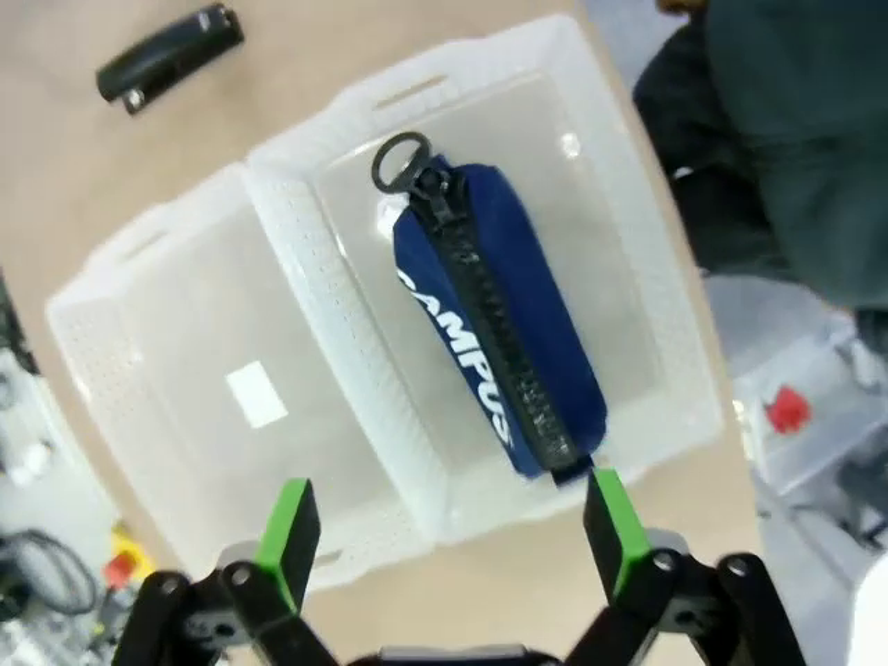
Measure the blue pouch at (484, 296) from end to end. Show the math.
Real size ≈ 23.4 cm
Endpoints: (415, 133), (563, 482)
Size in the image = sqrt((563 - 415)^2 + (482 - 133)^2) = 379 px
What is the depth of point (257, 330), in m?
0.38
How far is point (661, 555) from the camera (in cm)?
9.4
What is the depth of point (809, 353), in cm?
119.6
